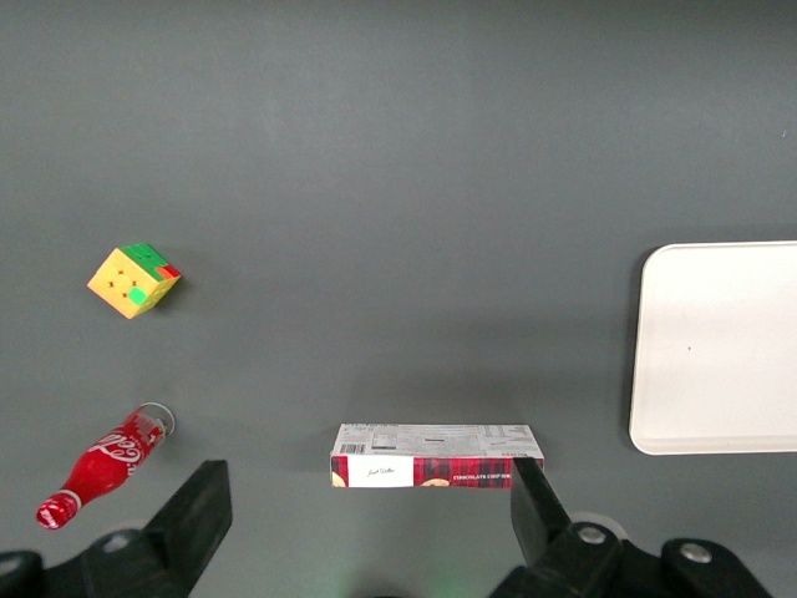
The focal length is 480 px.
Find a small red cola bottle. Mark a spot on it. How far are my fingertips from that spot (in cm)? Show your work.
Where the fingertips would meet: pixel (366, 460), depth ≈ 16.3 cm
Small red cola bottle: pixel (112, 460), depth ≈ 49.0 cm
Forward = object depth − fingertip depth = 49.0 − 16.3 = 32.7 cm
Right of the fingertips ≈ -28.4 cm
Down from the fingertips ≈ 10.6 cm
Total distance = √(forward² + right² + down²) = √(32.7² + (-28.4)² + 10.6²) = 44.6 cm
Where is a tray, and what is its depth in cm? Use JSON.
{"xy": [715, 368], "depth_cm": 58.5}
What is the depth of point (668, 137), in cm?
52.8
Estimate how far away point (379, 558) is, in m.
0.654
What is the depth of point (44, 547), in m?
0.653
